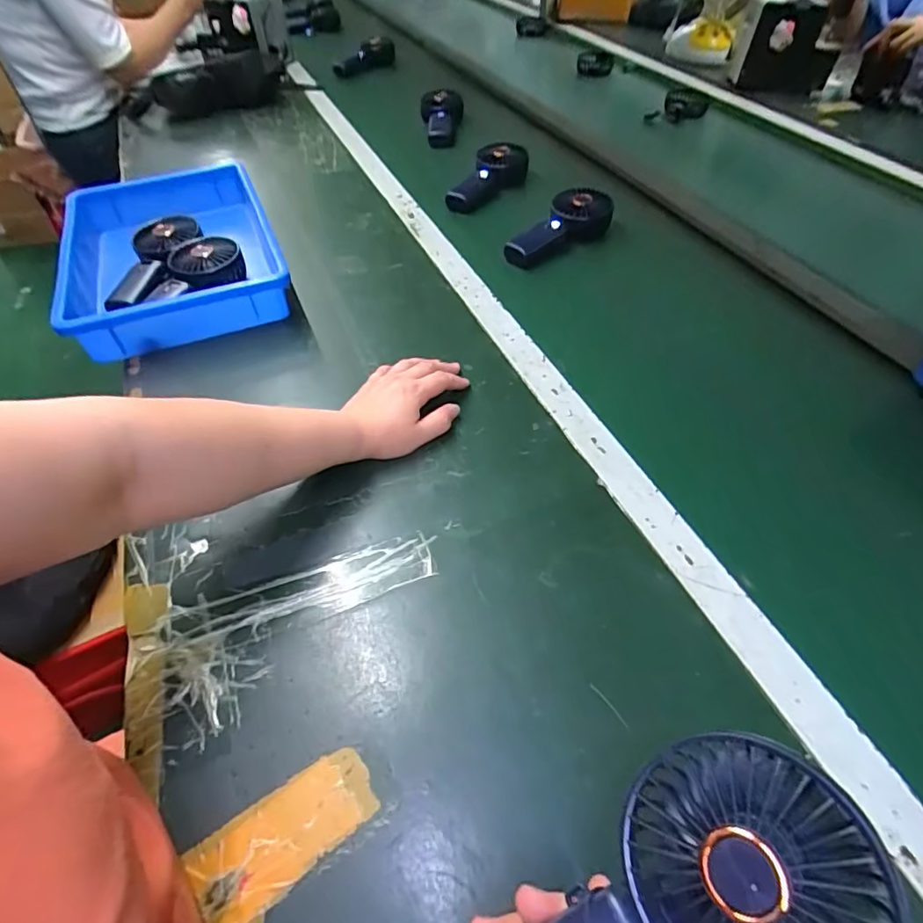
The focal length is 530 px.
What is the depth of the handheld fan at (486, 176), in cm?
85.5
